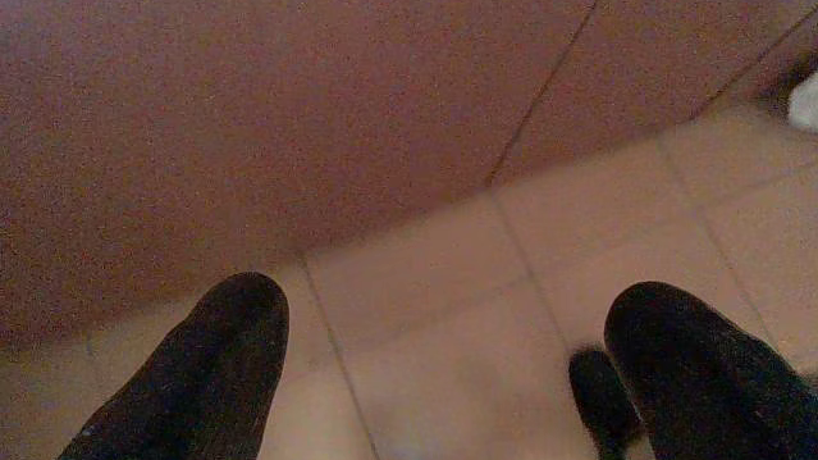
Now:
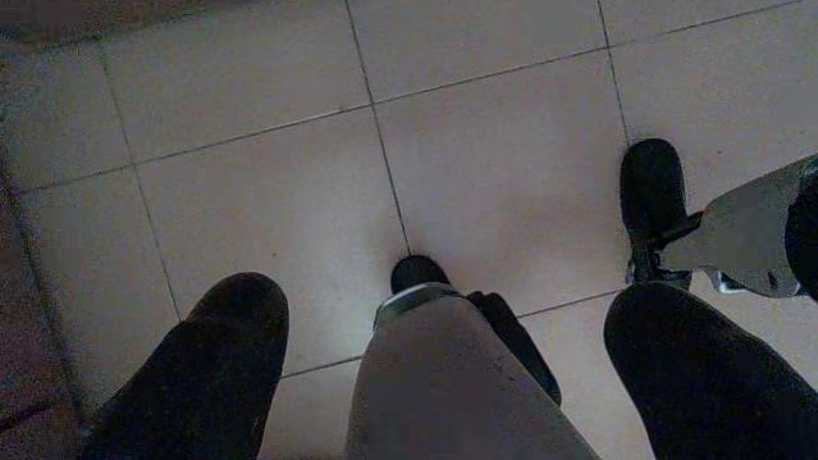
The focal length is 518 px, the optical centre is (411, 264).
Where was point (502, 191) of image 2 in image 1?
[467, 411]
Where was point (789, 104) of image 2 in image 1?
hidden
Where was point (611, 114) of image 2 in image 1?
[547, 328]
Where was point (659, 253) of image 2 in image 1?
[624, 455]
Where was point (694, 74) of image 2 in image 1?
[607, 285]
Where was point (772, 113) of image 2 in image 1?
hidden
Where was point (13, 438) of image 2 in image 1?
out of view
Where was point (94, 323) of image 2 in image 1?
out of view
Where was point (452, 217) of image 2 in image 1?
[426, 443]
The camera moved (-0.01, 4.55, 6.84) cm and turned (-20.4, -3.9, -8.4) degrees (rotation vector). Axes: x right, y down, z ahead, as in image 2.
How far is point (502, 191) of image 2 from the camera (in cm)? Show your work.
Same point in image 1: (467, 411)
Lens distortion: small
With the camera's turn undone = (467, 411) rotated by (20.4, 3.9, 8.4) degrees = (492, 233)
Parallax in y = 233 - 191 = 42 px
Pixels from centre = 233 - 264 = -31 px
Depth = (focal length × move down - pixels from centre × move ahead) / parallax = (518 × 4.55 - (-31) × 6.84) / 42 = (2356.9 - (-212.04)) / 42 = 2568.94 / 42 = 61.2 cm
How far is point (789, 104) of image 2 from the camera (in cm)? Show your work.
Same point in image 1: hidden, so can't triangulate
Estimated depth ≈ 61.4 cm
